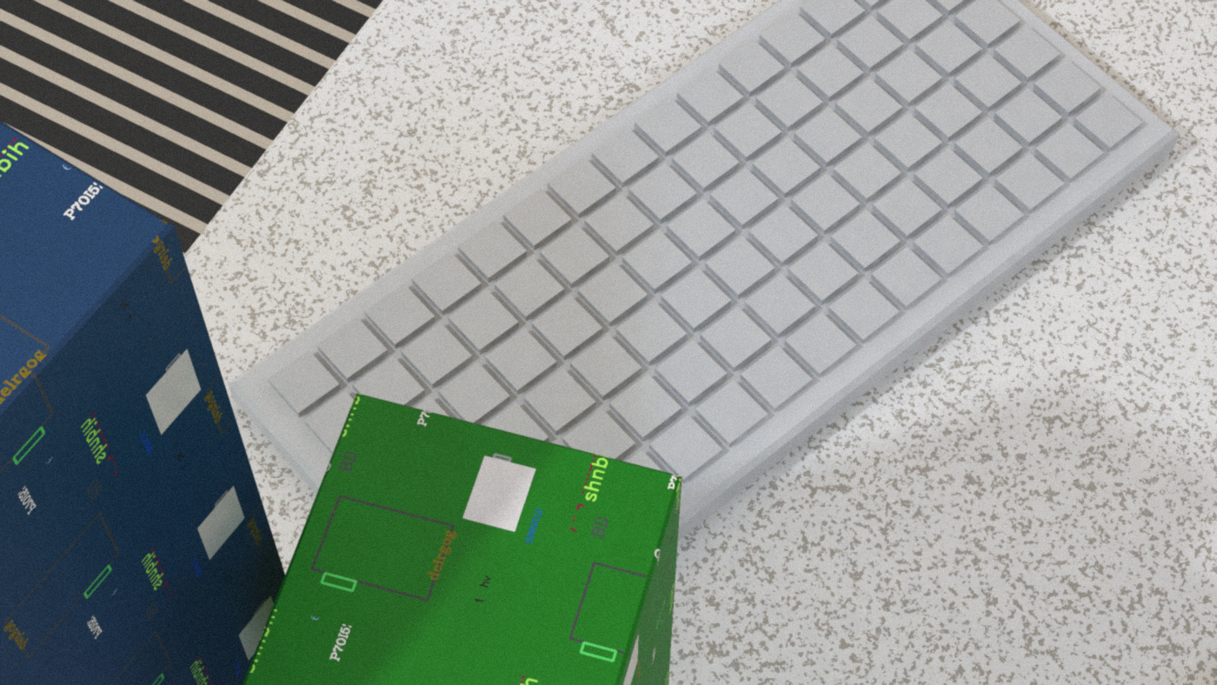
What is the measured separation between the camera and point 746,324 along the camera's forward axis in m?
0.694

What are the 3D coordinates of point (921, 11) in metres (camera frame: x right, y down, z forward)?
(0.108, -0.115, 0.756)

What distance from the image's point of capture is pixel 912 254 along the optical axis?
707mm

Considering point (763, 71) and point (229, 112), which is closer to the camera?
point (763, 71)

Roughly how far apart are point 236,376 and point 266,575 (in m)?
0.209

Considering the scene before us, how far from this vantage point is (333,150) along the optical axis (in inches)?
29.44

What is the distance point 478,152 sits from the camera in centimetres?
74.7

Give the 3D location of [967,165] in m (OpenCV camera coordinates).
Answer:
(0.119, -0.059, 0.724)

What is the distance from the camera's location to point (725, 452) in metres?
0.674

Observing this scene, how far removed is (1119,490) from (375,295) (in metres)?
0.244

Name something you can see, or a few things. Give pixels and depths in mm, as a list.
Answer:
- keyboard (735, 245): 708 mm

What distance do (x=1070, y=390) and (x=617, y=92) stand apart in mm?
188

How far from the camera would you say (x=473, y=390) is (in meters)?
0.682

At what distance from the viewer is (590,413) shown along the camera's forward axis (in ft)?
2.235

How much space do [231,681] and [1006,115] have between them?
13.71 inches

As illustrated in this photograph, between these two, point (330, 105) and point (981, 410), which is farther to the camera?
point (330, 105)

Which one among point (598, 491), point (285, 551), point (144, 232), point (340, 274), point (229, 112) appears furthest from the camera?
point (229, 112)

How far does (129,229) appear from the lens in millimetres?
382
